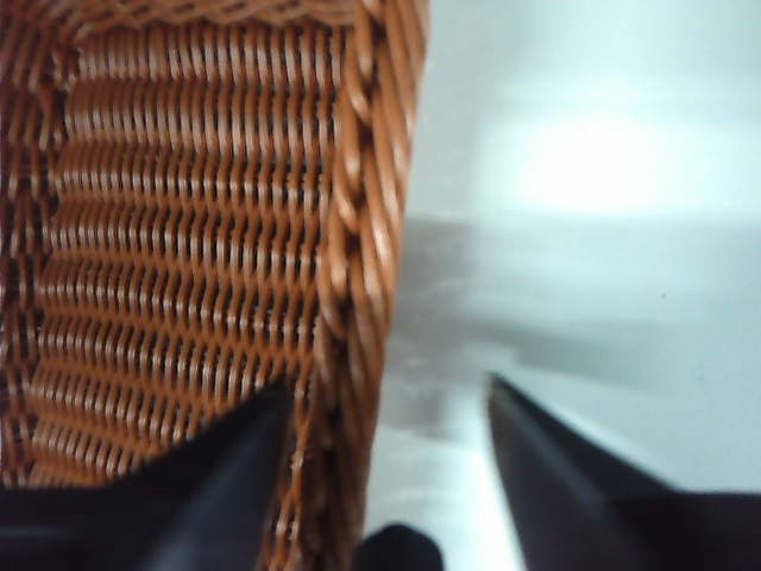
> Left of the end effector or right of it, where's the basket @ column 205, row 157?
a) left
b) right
a
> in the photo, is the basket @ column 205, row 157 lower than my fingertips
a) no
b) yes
a
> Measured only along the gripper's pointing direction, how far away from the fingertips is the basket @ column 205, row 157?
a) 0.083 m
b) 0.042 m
a
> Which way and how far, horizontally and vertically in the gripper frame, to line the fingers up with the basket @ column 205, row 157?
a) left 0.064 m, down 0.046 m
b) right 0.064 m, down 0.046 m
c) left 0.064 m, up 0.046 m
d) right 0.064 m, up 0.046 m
c
